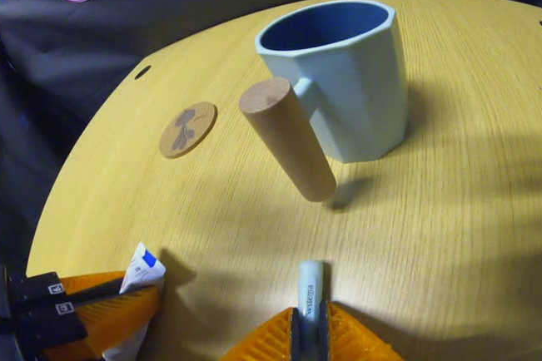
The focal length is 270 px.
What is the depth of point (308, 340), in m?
0.121
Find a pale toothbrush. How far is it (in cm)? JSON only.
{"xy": [310, 293], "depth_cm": 13.9}
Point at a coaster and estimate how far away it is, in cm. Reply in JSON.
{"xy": [187, 130], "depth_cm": 26.7}
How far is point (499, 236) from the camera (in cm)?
12.6
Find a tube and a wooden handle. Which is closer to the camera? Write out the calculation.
Tube: at (141, 270), depth: about 17.3 cm
Wooden handle: at (287, 138), depth: about 10.2 cm
Comparison: 10.2 < 17.3
Closer to the camera: wooden handle
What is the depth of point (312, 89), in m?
0.114
